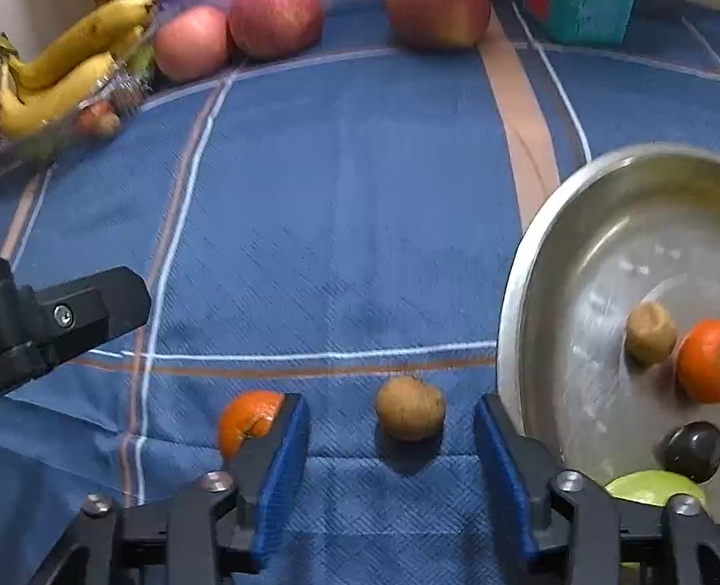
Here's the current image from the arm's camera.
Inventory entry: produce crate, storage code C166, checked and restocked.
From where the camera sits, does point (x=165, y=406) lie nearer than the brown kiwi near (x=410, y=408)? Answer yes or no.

No.

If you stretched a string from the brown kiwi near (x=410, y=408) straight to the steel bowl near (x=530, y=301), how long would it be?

About 60 millimeters.

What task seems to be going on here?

Putting fruit into a metal bowl

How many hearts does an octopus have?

Three hearts

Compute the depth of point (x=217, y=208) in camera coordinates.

About 227 millimeters.

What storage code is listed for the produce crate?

The produce crate's storage code is C166.

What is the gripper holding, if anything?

It isn't holding anything yet; its open fingers are on either side of a round brown item.

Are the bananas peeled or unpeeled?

Unpeeled

